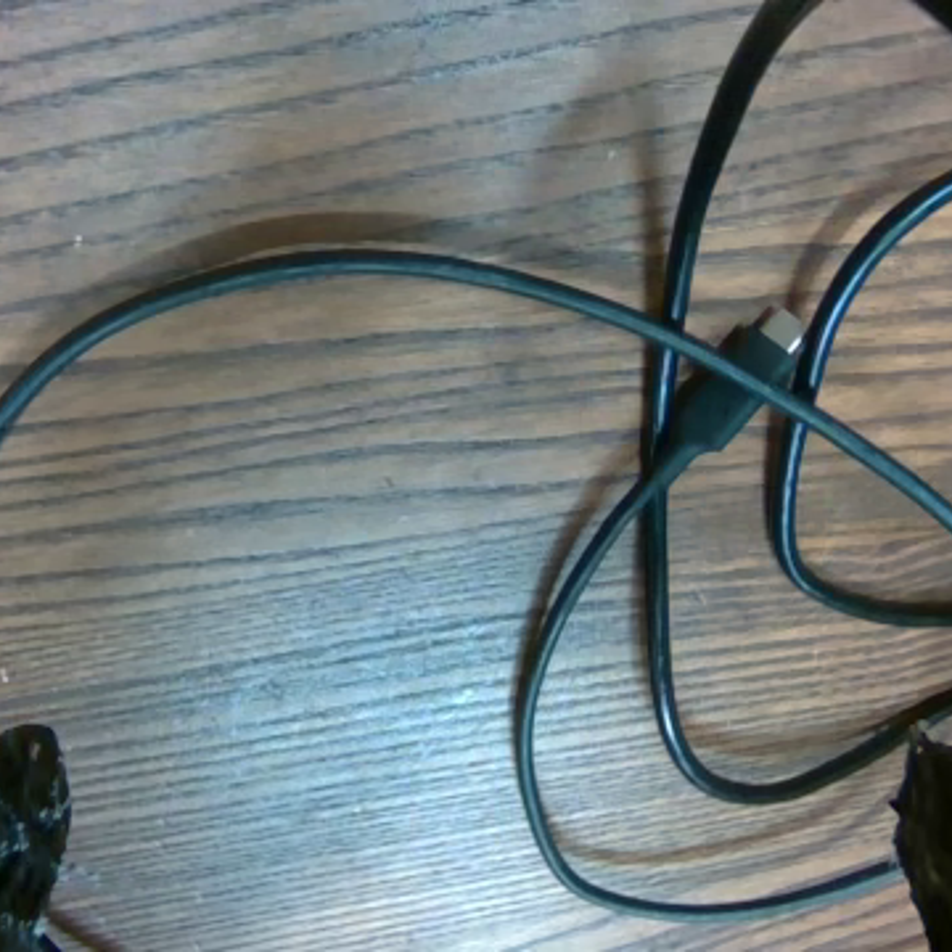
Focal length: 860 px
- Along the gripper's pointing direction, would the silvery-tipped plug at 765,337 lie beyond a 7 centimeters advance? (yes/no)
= Yes.
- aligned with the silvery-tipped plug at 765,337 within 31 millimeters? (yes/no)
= No.
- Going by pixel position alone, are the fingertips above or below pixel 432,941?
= Above.
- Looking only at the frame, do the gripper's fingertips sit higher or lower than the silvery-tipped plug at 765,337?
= Lower.
